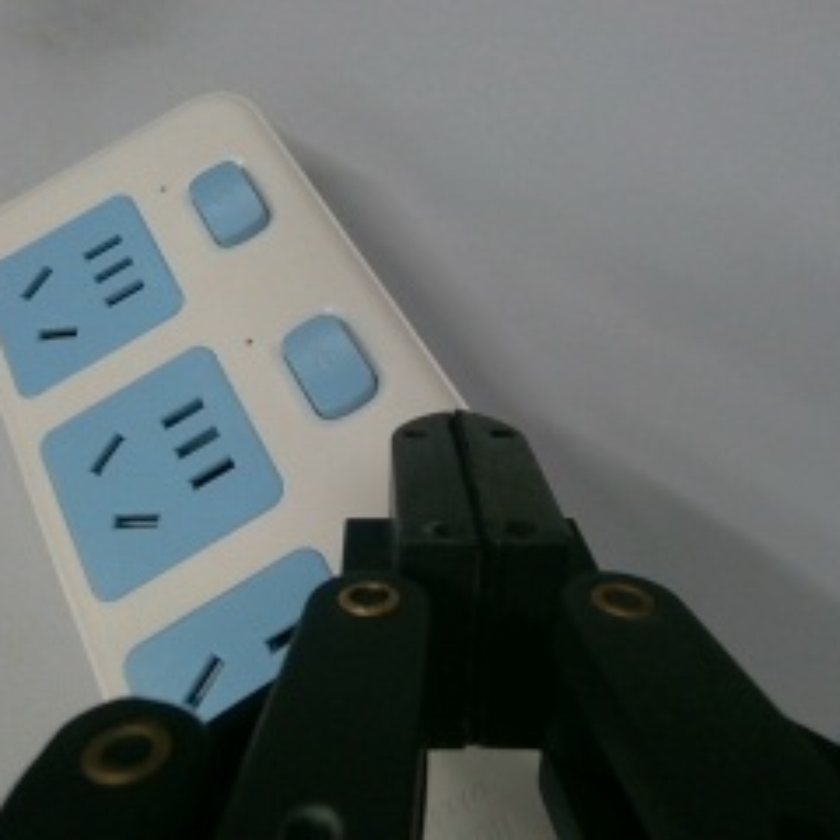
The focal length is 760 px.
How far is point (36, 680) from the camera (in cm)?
14.3
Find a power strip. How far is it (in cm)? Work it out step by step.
Location: (208, 358)
Edge pixels: (35, 502), (391, 299)
Span in pixels = √((391 − 35)² + (502 − 299)²) = 410 px
Real span ≈ 6.9 cm
Depth = focal length × real span ÷ span in pixels = 760 × 6.9 ÷ 410 = 12.8 cm
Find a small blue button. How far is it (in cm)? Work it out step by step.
Location: (222, 190)
Edge pixels: (205, 218), (253, 188)
Span in pixels = √((253 − 205)² + (218 − 188)²) = 57 px
Real span ≈ 1.0 cm
Depth = focal length × real span ÷ span in pixels = 760 × 1.0 ÷ 57 = 13.3 cm
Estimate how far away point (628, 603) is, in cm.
7.1
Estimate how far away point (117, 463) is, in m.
0.126
